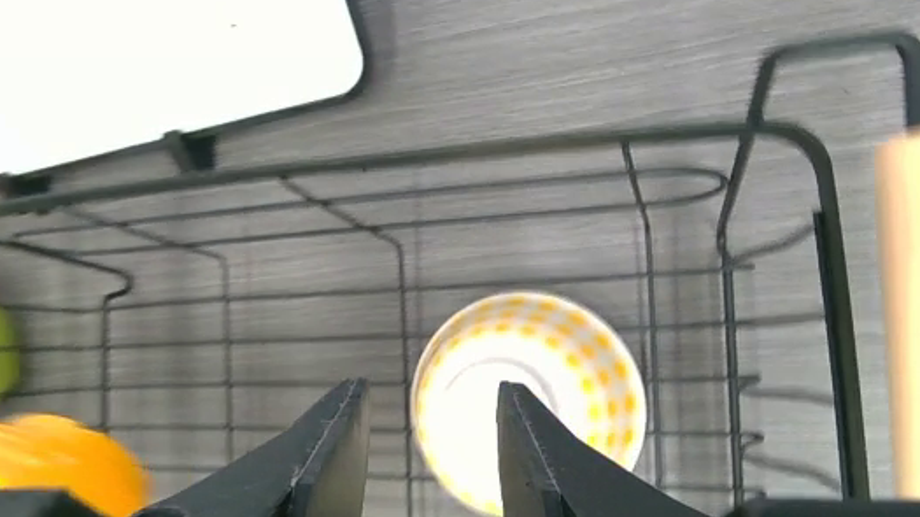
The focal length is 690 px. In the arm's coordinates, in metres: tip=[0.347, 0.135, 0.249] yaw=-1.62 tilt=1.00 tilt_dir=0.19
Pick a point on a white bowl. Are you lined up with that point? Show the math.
White bowl: pixel (538, 340)
Spot straight below the gripper: (568, 379)
Gap right in the image ~ -0.014 m
Gap up in the image ~ 0.017 m
Image right, in the arm's axes = (cos(yaw), sin(yaw)) = (cos(-1.62), sin(-1.62)) = (-0.049, -0.999)
Image up, in the arm's axes = (-sin(yaw), cos(yaw)) = (0.999, -0.049)
Move = gap right * image right + gap up * image up = -0.014 * (-0.049, -0.999) + 0.017 * (0.999, -0.049) = (0.018, 0.013) m
New position = tip + move = (0.347, 0.135) + (0.018, 0.013) = (0.365, 0.148) m
Length of the move = sqrt(0.018**2 + 0.013**2) = 0.022 m
Lined up (within 0.02 m)? 0.022 >= 0.02, so no
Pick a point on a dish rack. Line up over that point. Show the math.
Dish rack: pixel (191, 297)
Spot straight below the gripper: (568, 379)
Gap right in the image ~ -0.258 m
Gap up in the image ~ 0.050 m
Image right, in the arm's axes = (cos(yaw), sin(yaw)) = (cos(-1.62), sin(-1.62)) = (-0.049, -0.999)
Image up, in the arm's axes = (-sin(yaw), cos(yaw)) = (0.999, -0.049)
Move = gap right * image right + gap up * image up = -0.258 * (-0.049, -0.999) + 0.050 * (0.999, -0.049) = (0.063, 0.255) m
New position = tip + move = (0.347, 0.135) + (0.063, 0.255) = (0.410, 0.390) m
Length of the move = sqrt(0.063**2 + 0.255**2) = 0.263 m
Lined up already (within 0.02 m)? 0.263 >= 0.02, so no
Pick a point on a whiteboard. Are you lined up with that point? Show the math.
Whiteboard: pixel (63, 25)
Spot straight below the gripper: (568, 379)
Gap right in the image ~ -0.289 m
Gap up in the image ~ 0.204 m
Image right, in the arm's axes = (cos(yaw), sin(yaw)) = (cos(-1.62), sin(-1.62)) = (-0.049, -0.999)
Image up, in the arm's axes = (-sin(yaw), cos(yaw)) = (0.999, -0.049)
Move = gap right * image right + gap up * image up = -0.289 * (-0.049, -0.999) + 0.204 * (0.999, -0.049) = (0.218, 0.279) m
New position = tip + move = (0.347, 0.135) + (0.218, 0.279) = (0.565, 0.414) m
Length of the move = sqrt(0.218**2 + 0.279**2) = 0.354 m
Lined up (within 0.02 m)? 0.354 >= 0.02, so no
